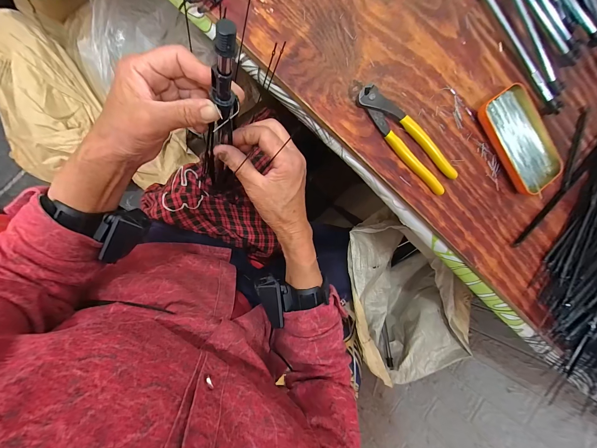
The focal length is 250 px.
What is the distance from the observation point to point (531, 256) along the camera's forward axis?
37.0cm

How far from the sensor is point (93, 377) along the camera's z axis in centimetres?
16.3

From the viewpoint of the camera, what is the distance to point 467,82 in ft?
1.133

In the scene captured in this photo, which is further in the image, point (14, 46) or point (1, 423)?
point (14, 46)

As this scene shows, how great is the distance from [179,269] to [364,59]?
38.3 centimetres

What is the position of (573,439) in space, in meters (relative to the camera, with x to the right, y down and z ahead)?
(0.536, 0.421, 0.495)

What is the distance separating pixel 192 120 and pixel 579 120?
1.754 feet

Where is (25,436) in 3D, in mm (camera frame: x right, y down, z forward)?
(-135, 105, 125)

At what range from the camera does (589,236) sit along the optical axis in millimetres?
357

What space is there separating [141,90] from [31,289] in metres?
0.220

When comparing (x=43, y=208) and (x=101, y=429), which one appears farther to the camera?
(x=43, y=208)

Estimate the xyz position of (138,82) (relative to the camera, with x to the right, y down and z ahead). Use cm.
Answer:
(-13.7, -12.2, 21.7)

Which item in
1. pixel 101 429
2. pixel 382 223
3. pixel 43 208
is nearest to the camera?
pixel 101 429

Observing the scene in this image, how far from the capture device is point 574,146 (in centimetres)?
37.8

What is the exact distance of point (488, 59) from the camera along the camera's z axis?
0.348 meters

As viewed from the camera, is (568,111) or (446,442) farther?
(446,442)

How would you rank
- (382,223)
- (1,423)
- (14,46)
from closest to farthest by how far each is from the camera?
(1,423), (382,223), (14,46)

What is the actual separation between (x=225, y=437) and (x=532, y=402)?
29.75 inches

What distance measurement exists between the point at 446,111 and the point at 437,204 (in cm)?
12.5

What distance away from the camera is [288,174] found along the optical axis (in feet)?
0.890

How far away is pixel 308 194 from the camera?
1.120 meters

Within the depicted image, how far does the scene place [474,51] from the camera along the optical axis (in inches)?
13.54

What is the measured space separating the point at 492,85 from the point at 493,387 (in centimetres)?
72.3
